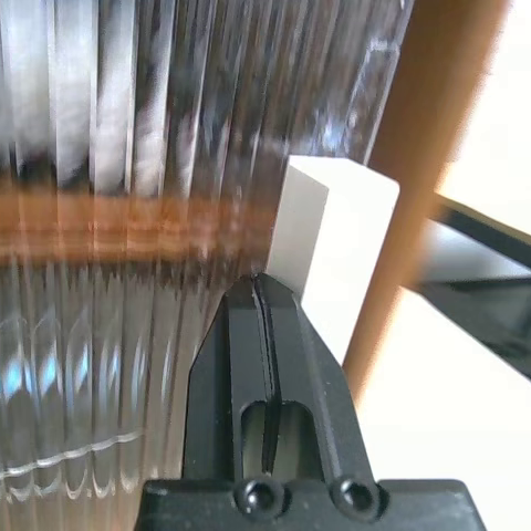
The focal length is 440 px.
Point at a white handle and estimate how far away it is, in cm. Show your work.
Position in the image: (330, 249)
Edges: (272, 237), (373, 271)
Apparent size = √((373 − 272)² + (271 − 237)²) = 107 px
True size ≈ 2.3 cm
Distance from the camera = focal length × true size ÷ apparent size = 440 × 2.3 ÷ 107 = 9.5 cm
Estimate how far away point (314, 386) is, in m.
0.073
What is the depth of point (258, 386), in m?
0.072
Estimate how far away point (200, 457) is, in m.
0.071
